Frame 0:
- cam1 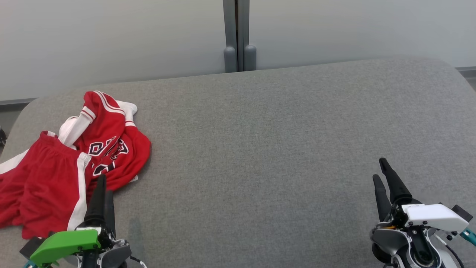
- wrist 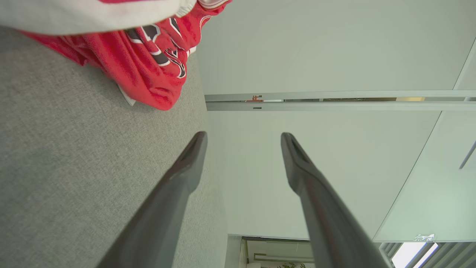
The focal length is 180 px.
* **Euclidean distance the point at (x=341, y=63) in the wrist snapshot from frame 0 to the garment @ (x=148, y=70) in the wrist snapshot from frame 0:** 27 inches
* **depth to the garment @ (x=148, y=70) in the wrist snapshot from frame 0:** 6 inches
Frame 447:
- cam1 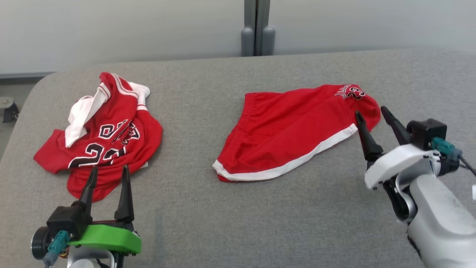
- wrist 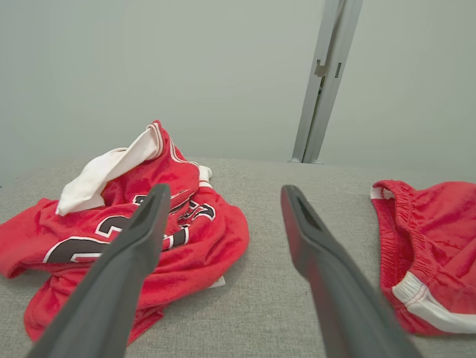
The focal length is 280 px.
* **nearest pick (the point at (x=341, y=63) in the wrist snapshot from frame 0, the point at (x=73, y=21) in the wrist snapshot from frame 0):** the point at (x=73, y=21) in the wrist snapshot from frame 0
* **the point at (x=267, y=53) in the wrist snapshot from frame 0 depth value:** 26 inches
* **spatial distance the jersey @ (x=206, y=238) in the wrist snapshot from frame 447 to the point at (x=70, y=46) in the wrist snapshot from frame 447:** 26 inches
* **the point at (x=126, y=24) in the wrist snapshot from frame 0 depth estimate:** 3 inches
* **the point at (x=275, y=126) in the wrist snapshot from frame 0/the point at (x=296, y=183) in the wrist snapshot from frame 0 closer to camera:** the point at (x=296, y=183) in the wrist snapshot from frame 0
